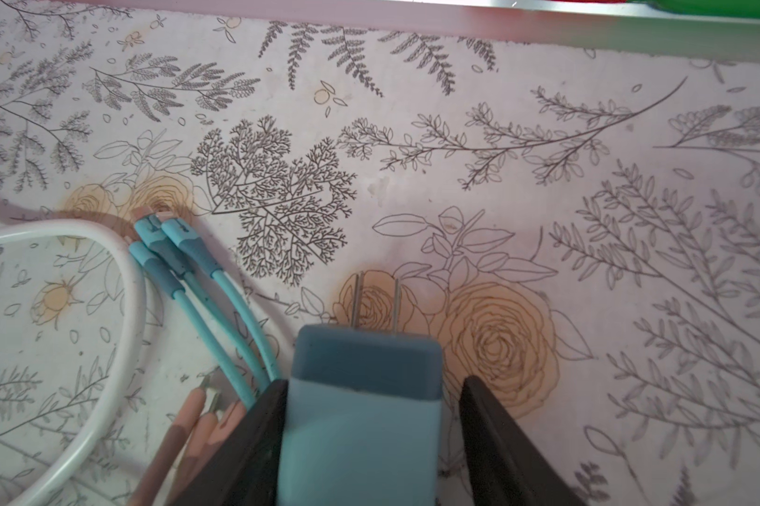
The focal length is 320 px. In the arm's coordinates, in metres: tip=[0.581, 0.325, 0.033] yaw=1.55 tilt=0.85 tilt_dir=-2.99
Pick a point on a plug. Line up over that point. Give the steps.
Plug: at (366, 382)
Spot straight below the gripper: (373, 397)
Gap right in the image ≈ 0.002 m
Gap up in the image ≈ 0.006 m
Image right, in the arm's axes = (cos(yaw), sin(yaw)) = (cos(1.55), sin(1.55)) = (0.021, 1.000)
Image up, in the arm's axes = (-sin(yaw), cos(yaw)) = (-1.000, 0.021)
Move = gap right · image right + gap up · image up = 0.002 · (0.021, 1.000) + 0.006 · (-1.000, 0.021) = (-0.006, 0.002) m
Target = tip + move = (0.581, 0.325) + (-0.006, 0.002) = (0.575, 0.327) m
Length of the move = √((-0.006)² + 0.002²) = 0.006 m
Lined up before the move (within 0.02 m)? 0.006 < 0.02, so yes
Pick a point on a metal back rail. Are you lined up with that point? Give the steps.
Metal back rail: at (418, 3)
Spot straight below the gripper: (373, 397)
Gap right in the image ≈ 0.022 m
Gap up in the image ≈ 0.165 m
Image right, in the arm's axes = (cos(yaw), sin(yaw)) = (cos(1.55), sin(1.55)) = (0.021, 1.000)
Image up, in the arm's axes = (-sin(yaw), cos(yaw)) = (-1.000, 0.021)
Move = gap right · image right + gap up · image up = 0.022 · (0.021, 1.000) + 0.165 · (-1.000, 0.021) = (-0.165, 0.025) m
Target = tip + move = (0.581, 0.325) + (-0.165, 0.025) = (0.416, 0.350) m
Length of the move = √((-0.165)² + 0.025²) = 0.167 m
Lined up (within 0.02 m)? 0.167 ≥ 0.02, so no
